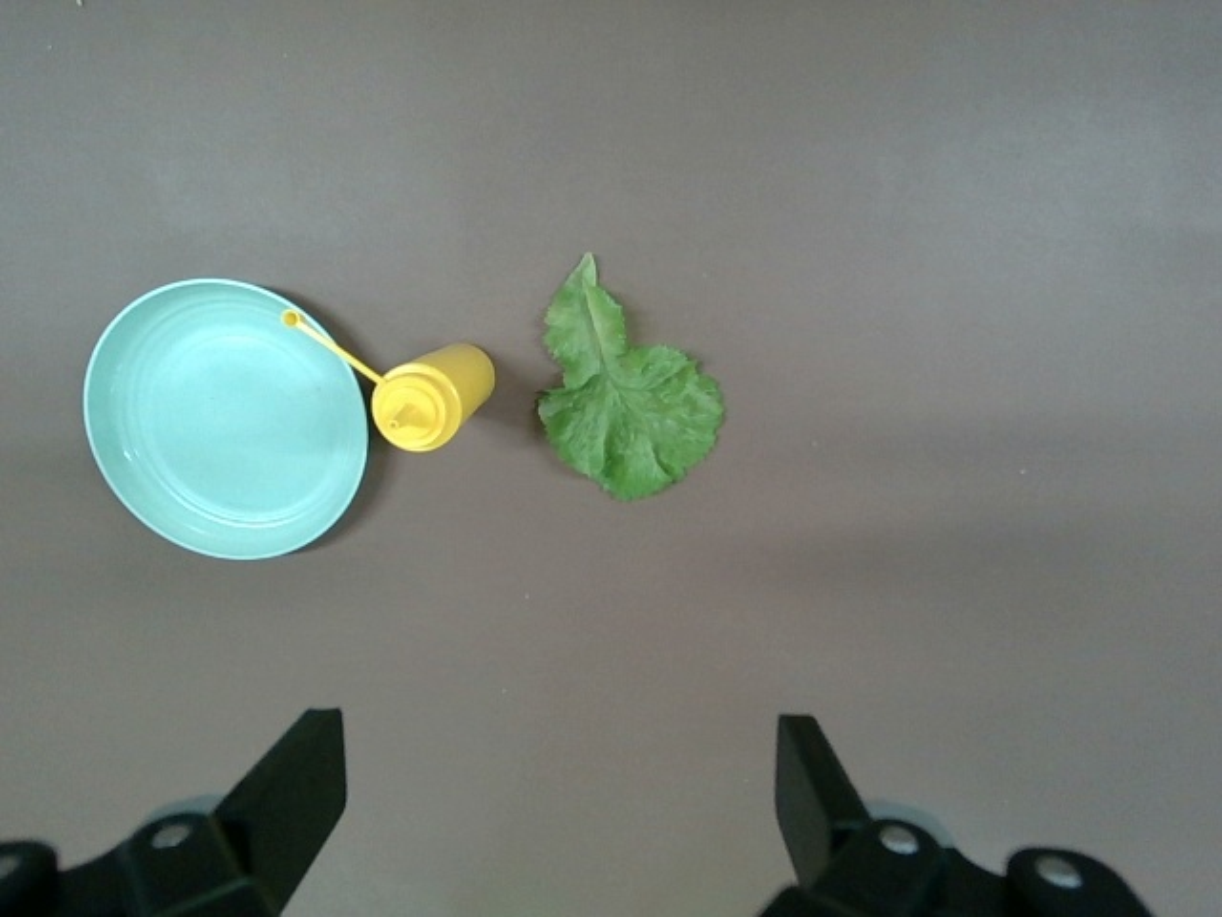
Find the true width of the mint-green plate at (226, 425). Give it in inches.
7.2 inches
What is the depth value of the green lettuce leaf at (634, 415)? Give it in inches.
20.5 inches
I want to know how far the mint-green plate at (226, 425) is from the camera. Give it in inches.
20.9 inches
